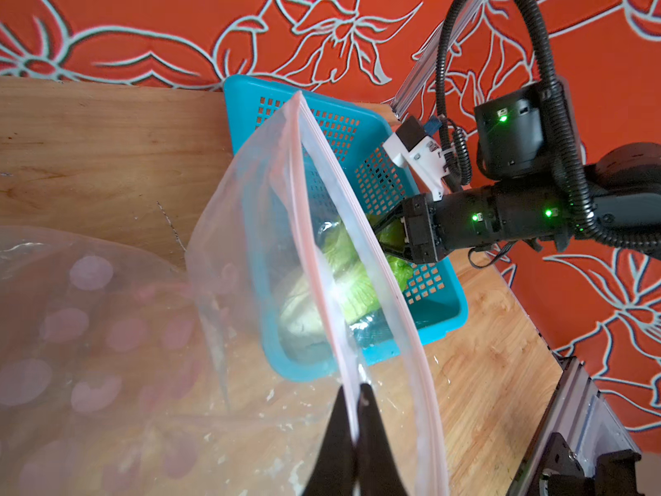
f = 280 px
[INFO] the point at 535,373 depth value (mm): 502
[INFO] the point at 471,339 depth from viewpoint (mm): 473
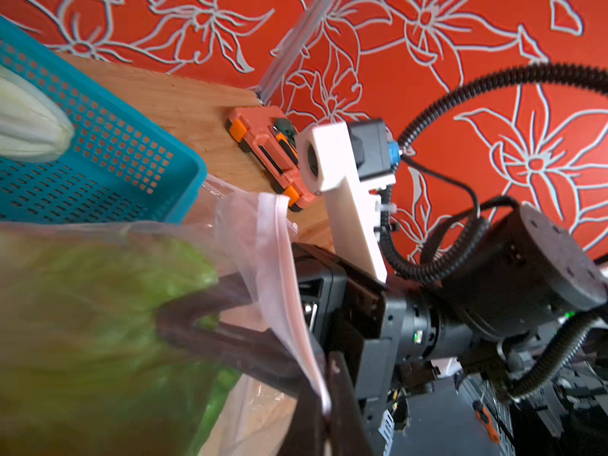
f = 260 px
[INFO] the point at 27,53 depth value (mm): 312
[INFO] the point at 368,386 depth from viewpoint (mm): 137
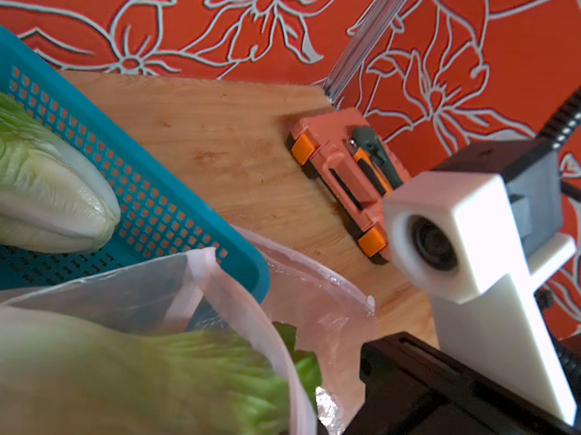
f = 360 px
[INFO] the perforated blue plastic basket at 144,179 depth value (mm): 349
[INFO] the point at 390,311 depth from viewpoint (mm): 557
